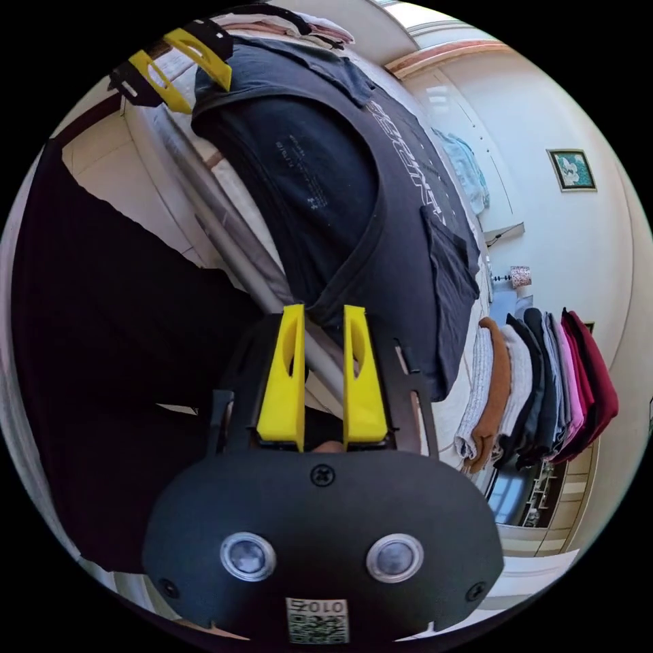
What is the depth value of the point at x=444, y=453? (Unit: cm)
It's 30.2 centimeters away.

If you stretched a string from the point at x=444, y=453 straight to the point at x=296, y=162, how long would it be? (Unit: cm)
About 50.6 centimeters.

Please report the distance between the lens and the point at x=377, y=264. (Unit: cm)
15.8 centimeters or so.

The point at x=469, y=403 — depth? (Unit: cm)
I'd say 31.0 centimeters.

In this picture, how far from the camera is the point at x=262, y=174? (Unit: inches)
I'd estimate 4.6 inches.

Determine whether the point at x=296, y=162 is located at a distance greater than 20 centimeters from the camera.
No.

